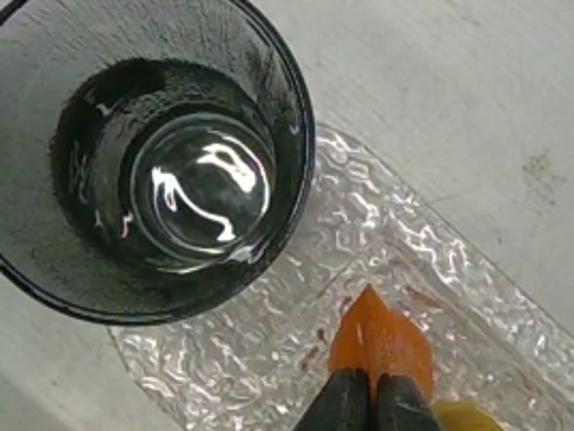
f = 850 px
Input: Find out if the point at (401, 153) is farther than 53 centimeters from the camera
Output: no
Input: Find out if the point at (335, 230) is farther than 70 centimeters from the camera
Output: no
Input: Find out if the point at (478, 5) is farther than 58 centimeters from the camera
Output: no
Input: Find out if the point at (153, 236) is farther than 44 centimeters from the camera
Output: no
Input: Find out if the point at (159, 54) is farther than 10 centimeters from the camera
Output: yes
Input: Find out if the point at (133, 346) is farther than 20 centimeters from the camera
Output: yes
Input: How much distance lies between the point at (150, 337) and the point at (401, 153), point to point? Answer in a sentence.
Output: The distance separating the point at (150, 337) and the point at (401, 153) is roughly 11.1 centimeters.
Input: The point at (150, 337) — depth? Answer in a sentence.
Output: As far as I can tell, the point at (150, 337) is 30.6 centimeters from the camera.
